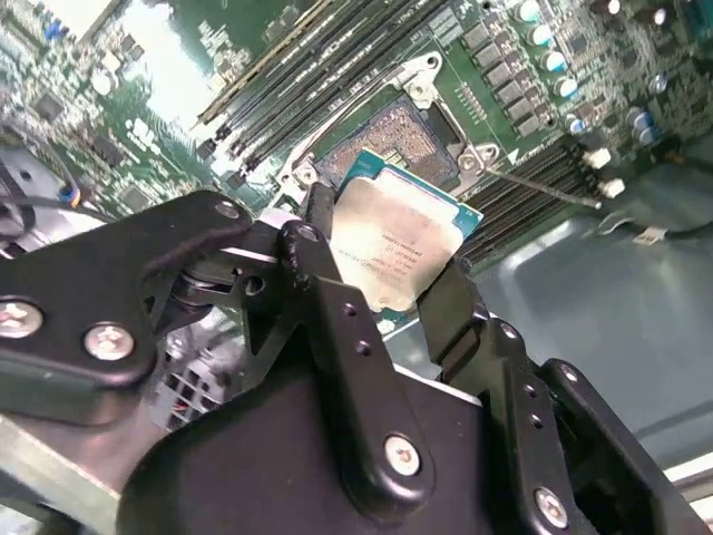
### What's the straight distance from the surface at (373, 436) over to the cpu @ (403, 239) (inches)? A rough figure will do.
3 inches

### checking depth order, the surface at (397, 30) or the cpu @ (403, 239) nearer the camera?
the cpu @ (403, 239)

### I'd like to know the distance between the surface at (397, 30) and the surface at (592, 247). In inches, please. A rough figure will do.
6 inches

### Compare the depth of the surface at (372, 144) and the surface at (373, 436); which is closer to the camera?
the surface at (373, 436)

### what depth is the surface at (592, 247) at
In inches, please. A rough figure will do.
9 inches

